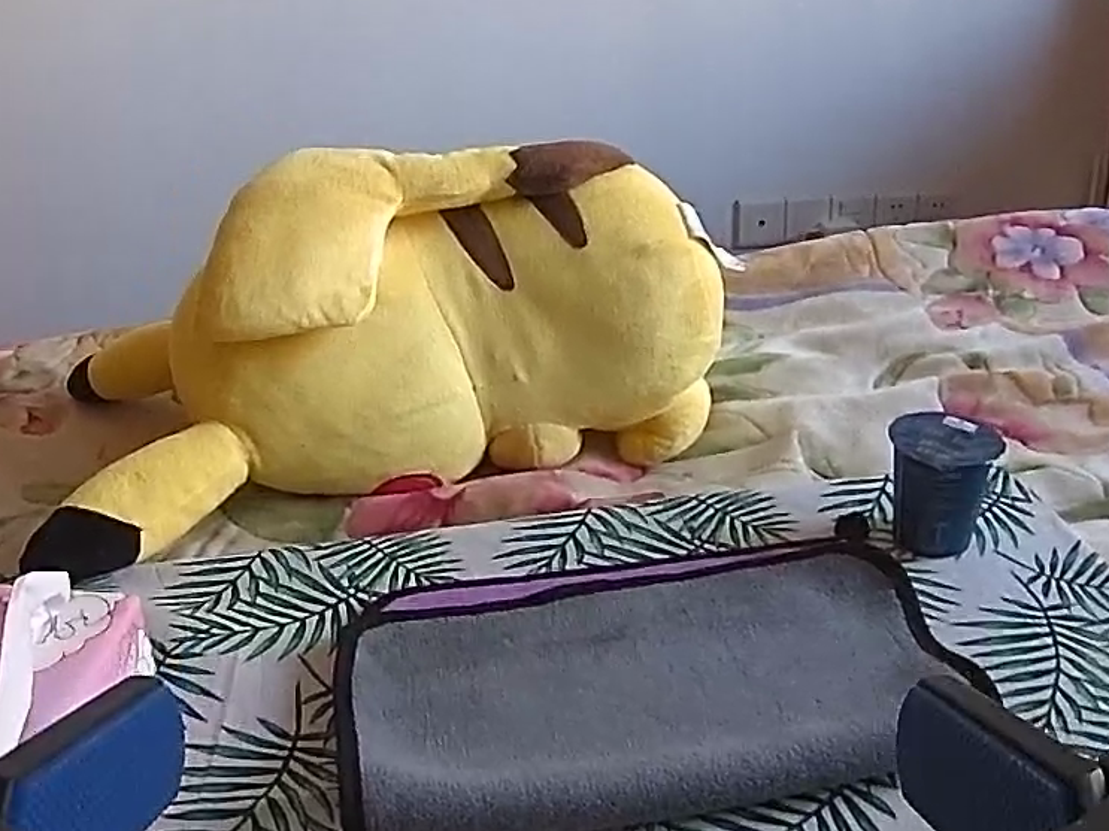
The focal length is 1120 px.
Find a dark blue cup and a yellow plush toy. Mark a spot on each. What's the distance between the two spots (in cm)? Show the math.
Dark blue cup: pixel (942, 487), depth ≈ 59.4 cm
Yellow plush toy: pixel (450, 337), depth ≈ 72.9 cm
Difference in the image plane ≈ 29.9 cm
Depth difference = 72.9 - 59.4 = 13.5 cm
Distance = √(difference in the image plane² + depth difference²) = √(29.9² + 13.5²) = 32.8 cm
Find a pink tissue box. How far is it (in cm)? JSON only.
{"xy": [32, 666], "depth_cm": 45.3}
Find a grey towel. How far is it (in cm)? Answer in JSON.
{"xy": [629, 695], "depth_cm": 50.5}
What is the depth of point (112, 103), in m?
1.575
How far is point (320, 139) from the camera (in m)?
1.658
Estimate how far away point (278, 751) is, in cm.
49.2
